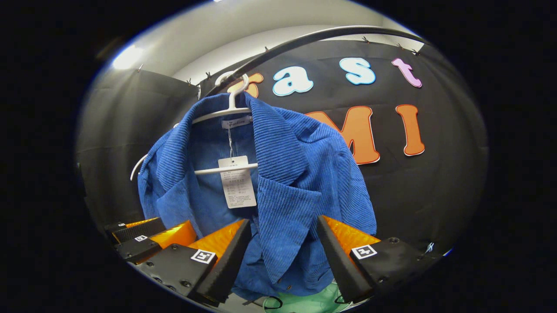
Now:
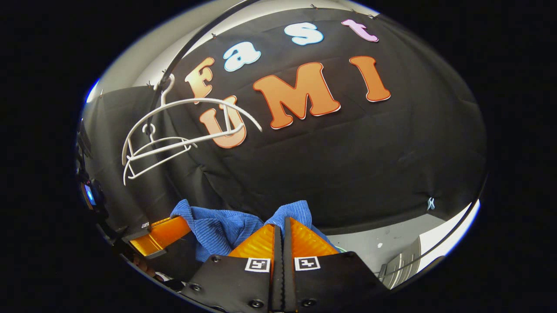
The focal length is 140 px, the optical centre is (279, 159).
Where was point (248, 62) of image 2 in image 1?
[299, 91]
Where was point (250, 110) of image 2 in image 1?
hidden
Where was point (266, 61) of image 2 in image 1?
[318, 94]
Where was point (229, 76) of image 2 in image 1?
[276, 100]
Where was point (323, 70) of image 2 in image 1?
[372, 117]
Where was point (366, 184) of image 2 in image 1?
[381, 236]
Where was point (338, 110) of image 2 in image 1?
[377, 161]
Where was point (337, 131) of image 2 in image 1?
[371, 182]
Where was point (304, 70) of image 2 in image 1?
[354, 114]
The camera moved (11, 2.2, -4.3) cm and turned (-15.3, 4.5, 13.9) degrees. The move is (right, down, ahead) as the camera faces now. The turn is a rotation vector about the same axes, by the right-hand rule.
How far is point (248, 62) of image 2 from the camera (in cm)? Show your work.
In image 1: (299, 91)
Lens distortion: too large to triangulate
Depth ≈ 57.9 cm
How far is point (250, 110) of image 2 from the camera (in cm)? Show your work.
In image 1: hidden, so can't triangulate
Depth ≈ 68.9 cm
